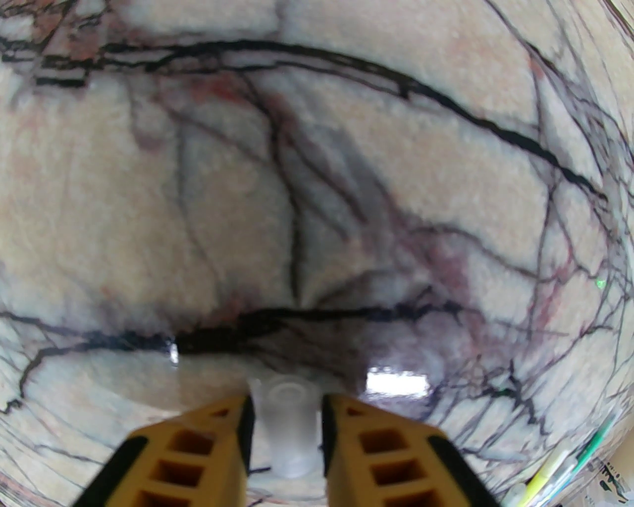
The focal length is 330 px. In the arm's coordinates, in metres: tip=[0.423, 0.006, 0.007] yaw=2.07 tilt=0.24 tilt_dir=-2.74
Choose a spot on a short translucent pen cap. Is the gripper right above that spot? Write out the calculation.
Short translucent pen cap: pixel (290, 426)
Where the gripper would land: (270, 395)
Offset right in the picture ≈ 0.006 m
Offset up in the picture ≈ -0.004 m
Picture right, in the arm's axes = (cos(yaw), sin(yaw)) = (cos(2.07), sin(2.07)) = (-0.479, 0.878)
Picture up, in the arm's axes = (-sin(yaw), cos(yaw)) = (-0.878, -0.479)
Move = offset right × picture right + offset up × picture up = 0.006 × (-0.479, 0.878) + (-0.004) × (-0.878, -0.479) = (0.001, 0.007) m
New position = tip + move = (0.423, 0.006) + (0.001, 0.007) = (0.424, 0.013) m
Distance to move = √(0.001² + 0.007²) = 0.007 m
Lined up (within 0.02 m)? 0.007 < 0.02, so yes
